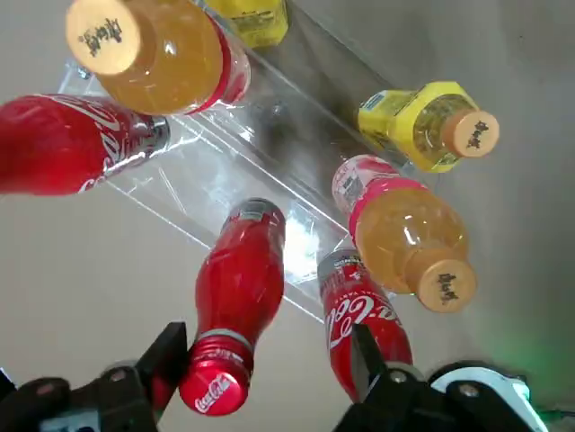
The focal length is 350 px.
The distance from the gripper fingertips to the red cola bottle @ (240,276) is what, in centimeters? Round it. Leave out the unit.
4

